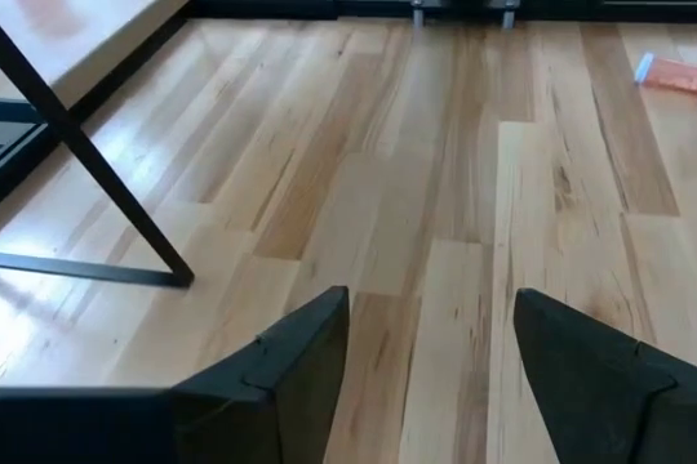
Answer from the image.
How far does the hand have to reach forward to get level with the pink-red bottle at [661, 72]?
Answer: About 331 millimetres.
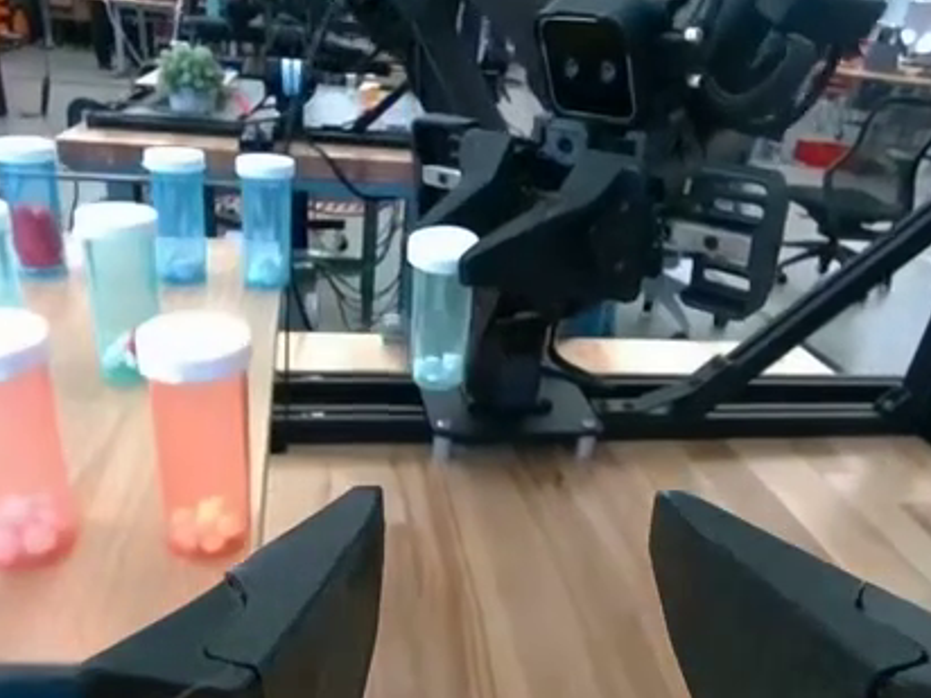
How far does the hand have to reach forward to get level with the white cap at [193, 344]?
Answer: About 66 millimetres.
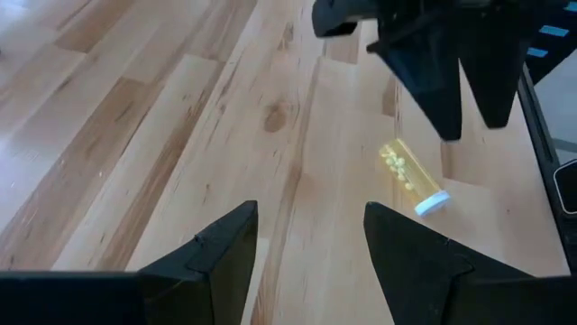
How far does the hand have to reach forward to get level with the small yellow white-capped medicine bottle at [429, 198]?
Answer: About 102 millimetres.
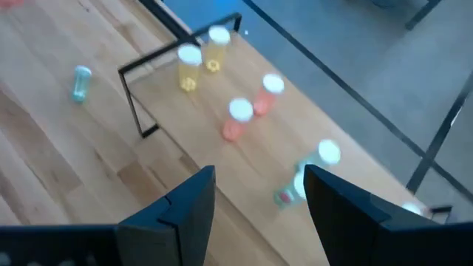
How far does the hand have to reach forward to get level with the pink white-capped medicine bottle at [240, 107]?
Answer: About 156 millimetres.
